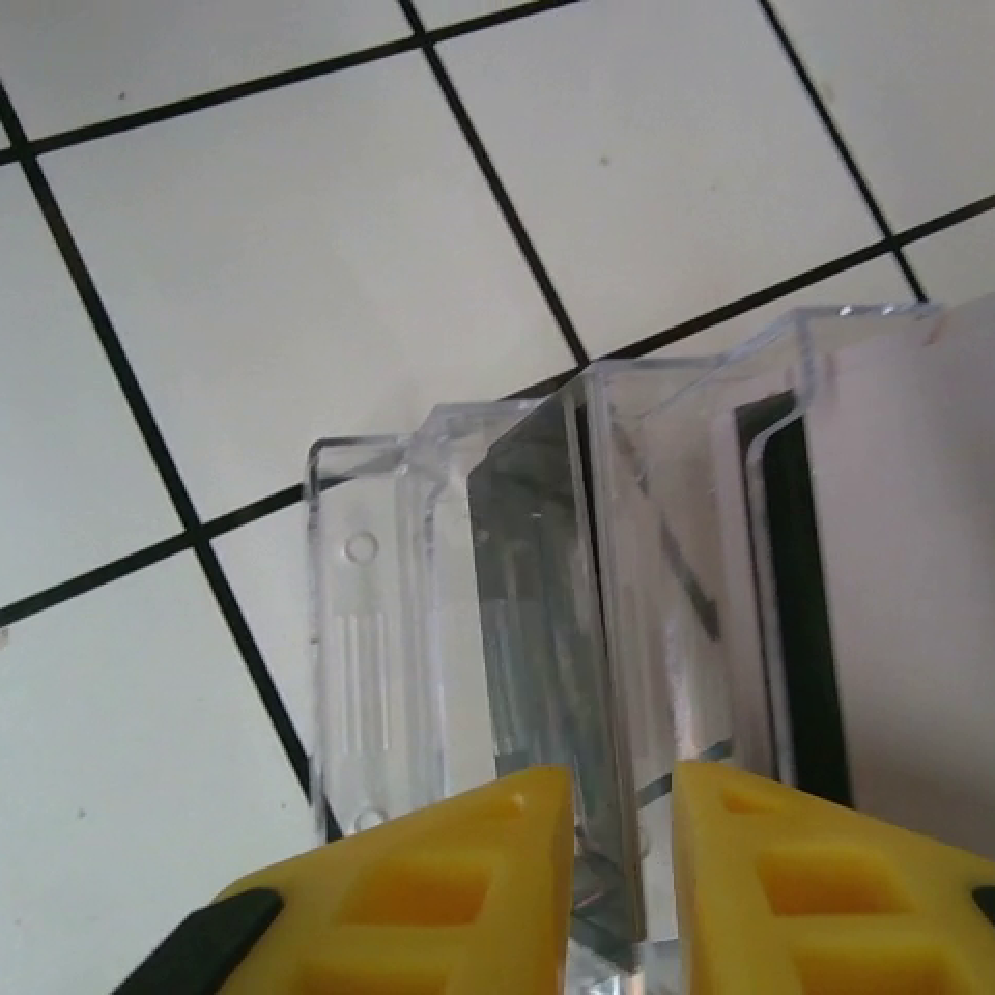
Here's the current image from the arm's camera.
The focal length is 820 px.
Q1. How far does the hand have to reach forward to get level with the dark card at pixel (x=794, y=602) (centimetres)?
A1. ~3.4 cm

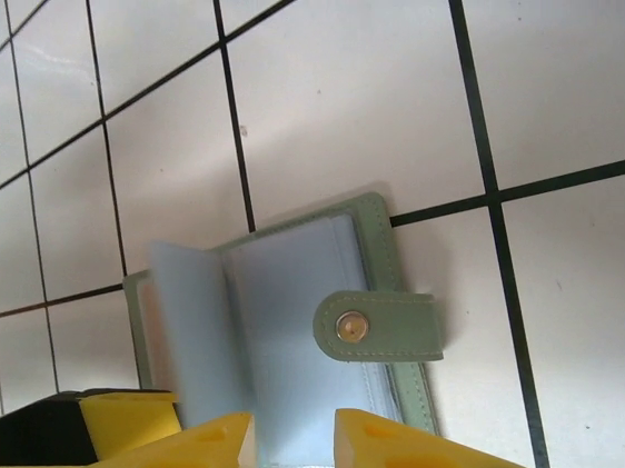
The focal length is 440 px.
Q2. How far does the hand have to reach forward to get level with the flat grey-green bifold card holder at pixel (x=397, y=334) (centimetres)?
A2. ~5.0 cm

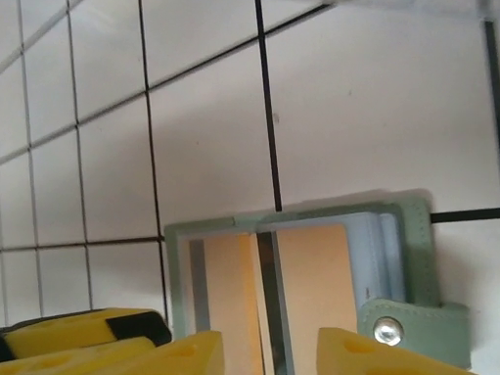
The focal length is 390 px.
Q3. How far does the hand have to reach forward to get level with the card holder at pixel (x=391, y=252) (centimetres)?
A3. ~6.4 cm

